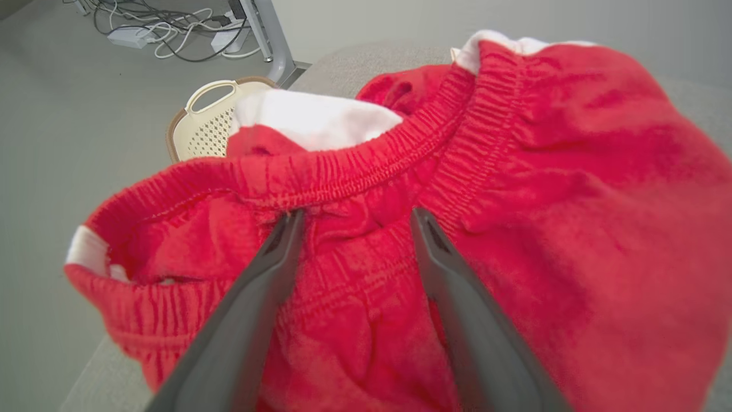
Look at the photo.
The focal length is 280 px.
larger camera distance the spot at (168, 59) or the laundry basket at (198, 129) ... The spot at (168, 59).
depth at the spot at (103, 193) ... 67.8 centimetres.
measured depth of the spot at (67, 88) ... 94.8 centimetres.
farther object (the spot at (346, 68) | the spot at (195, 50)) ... The spot at (195, 50).
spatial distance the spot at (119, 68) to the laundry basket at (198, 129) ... 71.1 centimetres.
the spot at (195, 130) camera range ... 58.1 centimetres.
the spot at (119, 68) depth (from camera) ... 95.0 centimetres.
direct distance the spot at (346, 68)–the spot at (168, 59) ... 102.2 centimetres.
